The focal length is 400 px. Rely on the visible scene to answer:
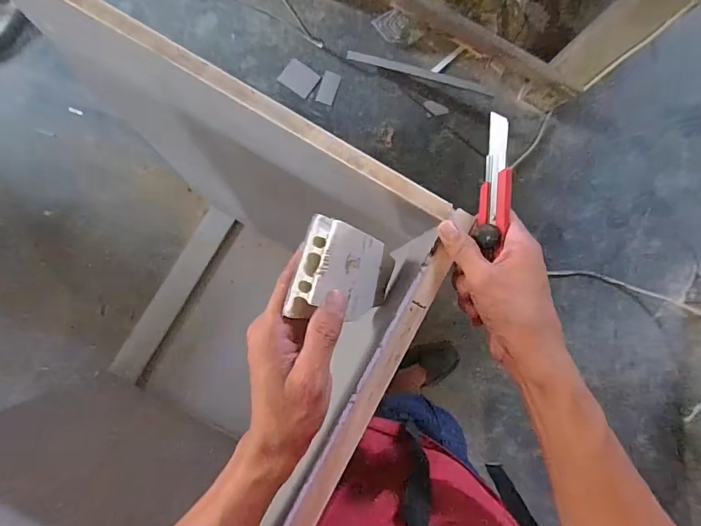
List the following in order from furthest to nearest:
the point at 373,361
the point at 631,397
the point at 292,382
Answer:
the point at 631,397 > the point at 373,361 > the point at 292,382

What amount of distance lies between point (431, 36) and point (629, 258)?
3.341 ft

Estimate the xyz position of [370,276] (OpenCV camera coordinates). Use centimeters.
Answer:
(1.8, 1.2, 36.3)

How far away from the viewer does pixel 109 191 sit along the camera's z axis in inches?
51.68

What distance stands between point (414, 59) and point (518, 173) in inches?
21.32

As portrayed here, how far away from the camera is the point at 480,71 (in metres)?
1.429

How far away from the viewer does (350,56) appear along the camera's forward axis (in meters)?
1.337

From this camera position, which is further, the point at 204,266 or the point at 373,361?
the point at 204,266

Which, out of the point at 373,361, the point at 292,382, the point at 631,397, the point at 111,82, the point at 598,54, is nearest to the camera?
the point at 292,382

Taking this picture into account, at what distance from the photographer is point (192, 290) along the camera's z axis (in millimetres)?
1275

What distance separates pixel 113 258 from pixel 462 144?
1215mm

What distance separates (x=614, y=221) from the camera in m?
1.388

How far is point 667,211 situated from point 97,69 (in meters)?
2.002

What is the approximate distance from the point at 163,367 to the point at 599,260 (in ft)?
4.872

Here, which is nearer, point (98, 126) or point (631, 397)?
point (98, 126)

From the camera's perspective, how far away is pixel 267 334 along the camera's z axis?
278 millimetres

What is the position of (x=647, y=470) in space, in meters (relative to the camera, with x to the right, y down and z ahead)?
(1.014, 0.708, 1.382)

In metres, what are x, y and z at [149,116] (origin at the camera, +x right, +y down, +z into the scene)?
(-0.646, -0.472, 1.302)

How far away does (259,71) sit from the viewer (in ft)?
4.452

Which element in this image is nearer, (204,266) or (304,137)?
(304,137)

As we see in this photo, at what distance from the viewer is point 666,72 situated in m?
1.537

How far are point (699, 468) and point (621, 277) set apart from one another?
27.90 inches

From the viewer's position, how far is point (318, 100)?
1369 millimetres
